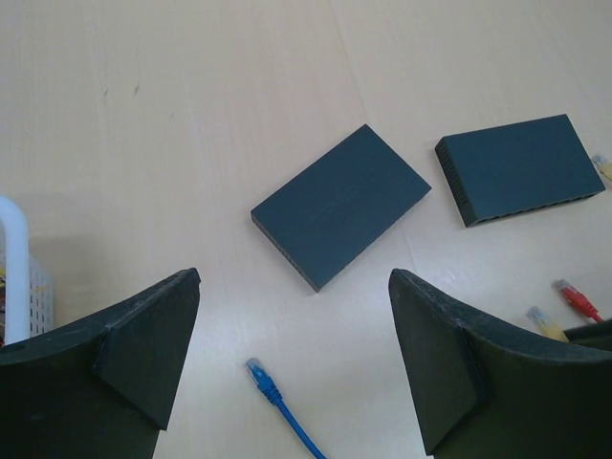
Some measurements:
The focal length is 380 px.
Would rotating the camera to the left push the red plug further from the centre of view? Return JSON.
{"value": "yes"}
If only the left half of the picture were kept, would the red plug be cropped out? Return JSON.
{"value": "yes"}
